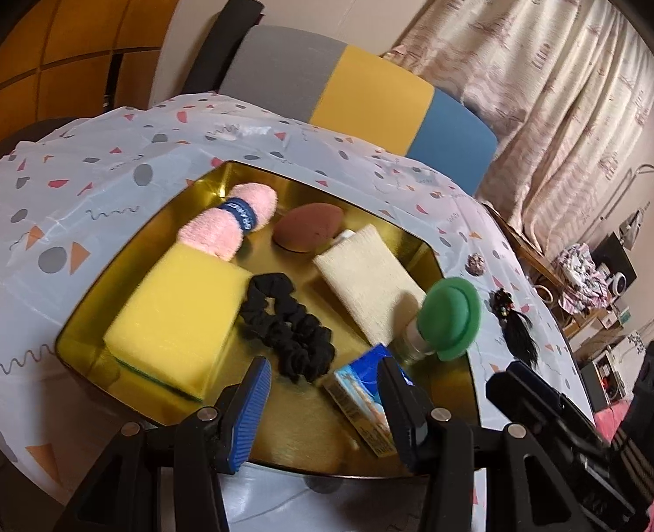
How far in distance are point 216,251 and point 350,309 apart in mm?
124

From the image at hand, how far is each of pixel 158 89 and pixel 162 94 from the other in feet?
0.15

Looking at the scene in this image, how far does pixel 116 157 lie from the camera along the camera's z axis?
29.5 cm

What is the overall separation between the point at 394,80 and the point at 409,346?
997mm

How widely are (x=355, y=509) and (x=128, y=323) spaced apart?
0.19 meters

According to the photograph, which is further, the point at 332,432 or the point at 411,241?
the point at 411,241

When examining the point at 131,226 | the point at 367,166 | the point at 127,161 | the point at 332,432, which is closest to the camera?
the point at 332,432

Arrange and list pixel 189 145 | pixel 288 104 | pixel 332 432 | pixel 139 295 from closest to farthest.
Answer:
pixel 139 295
pixel 332 432
pixel 189 145
pixel 288 104

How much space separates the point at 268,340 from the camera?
18.8 centimetres

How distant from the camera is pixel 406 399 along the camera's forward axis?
0.275 ft

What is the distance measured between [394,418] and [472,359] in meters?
0.27

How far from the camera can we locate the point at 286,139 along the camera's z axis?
0.56 meters

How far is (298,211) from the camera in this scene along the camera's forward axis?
0.885ft

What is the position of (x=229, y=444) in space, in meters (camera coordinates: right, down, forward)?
(-0.027, 0.049, 0.059)

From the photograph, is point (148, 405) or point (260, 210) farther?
point (260, 210)

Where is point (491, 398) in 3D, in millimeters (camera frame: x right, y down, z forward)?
(85, 66, 107)

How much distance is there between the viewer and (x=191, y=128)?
0.43 m

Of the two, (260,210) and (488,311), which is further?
(488,311)

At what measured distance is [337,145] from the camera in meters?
0.68

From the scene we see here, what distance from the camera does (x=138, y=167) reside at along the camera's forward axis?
0.27m

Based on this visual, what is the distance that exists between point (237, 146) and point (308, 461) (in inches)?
19.73

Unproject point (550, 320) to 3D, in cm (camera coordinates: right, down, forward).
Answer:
(67.4, 14.4, 58.9)

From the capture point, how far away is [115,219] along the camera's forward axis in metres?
0.22
